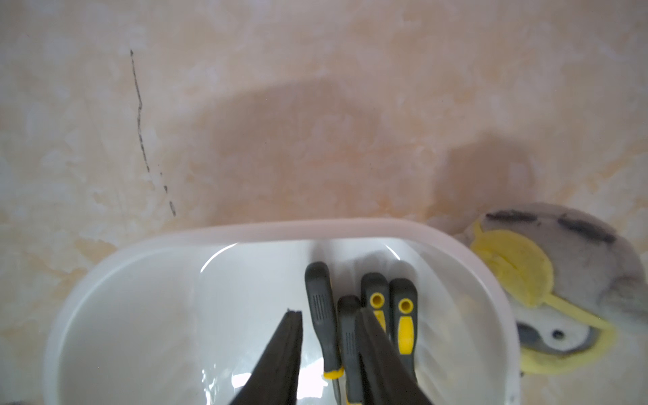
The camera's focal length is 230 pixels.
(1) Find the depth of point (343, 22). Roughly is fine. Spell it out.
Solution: Fourteen centimetres
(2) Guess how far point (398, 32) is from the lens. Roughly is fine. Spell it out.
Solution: Fourteen centimetres
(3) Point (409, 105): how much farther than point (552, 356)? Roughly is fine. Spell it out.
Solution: Four centimetres
